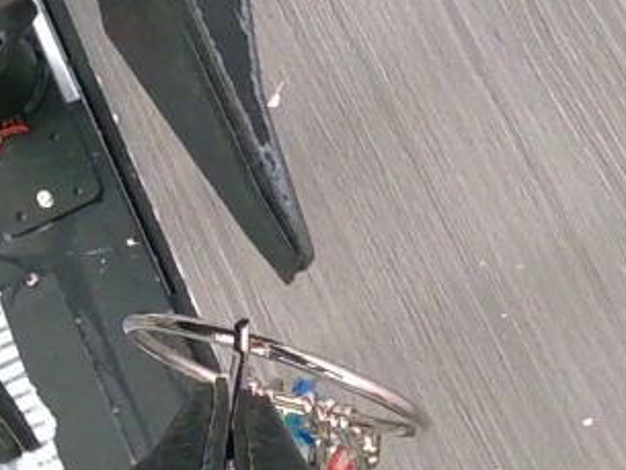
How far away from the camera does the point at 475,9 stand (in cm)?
54.3

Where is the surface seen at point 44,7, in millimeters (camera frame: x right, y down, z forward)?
(-180, -152, 540)

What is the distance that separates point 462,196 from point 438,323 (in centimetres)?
8.2

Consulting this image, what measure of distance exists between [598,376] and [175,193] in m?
0.284

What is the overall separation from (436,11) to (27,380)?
0.352m

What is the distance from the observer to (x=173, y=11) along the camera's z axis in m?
0.143

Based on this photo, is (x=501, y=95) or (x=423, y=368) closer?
(x=423, y=368)

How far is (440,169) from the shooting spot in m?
0.520

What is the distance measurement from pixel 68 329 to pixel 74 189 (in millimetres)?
89

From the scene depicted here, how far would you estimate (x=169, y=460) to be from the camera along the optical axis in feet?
0.336

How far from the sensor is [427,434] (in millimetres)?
484

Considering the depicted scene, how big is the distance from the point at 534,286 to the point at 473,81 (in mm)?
136

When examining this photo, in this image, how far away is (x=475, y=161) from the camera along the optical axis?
1.710 feet

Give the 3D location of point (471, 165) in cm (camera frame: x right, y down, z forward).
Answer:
(9.8, -4.2, 52.0)

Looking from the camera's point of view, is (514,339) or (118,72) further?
(118,72)

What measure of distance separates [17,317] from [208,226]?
5.27 inches

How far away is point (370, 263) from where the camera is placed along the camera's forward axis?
0.506m

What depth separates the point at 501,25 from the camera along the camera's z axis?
541 millimetres

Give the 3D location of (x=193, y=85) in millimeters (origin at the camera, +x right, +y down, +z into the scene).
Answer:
(-23, -29, 157)

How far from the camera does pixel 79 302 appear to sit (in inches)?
19.60

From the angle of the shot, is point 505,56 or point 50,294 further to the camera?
point 505,56
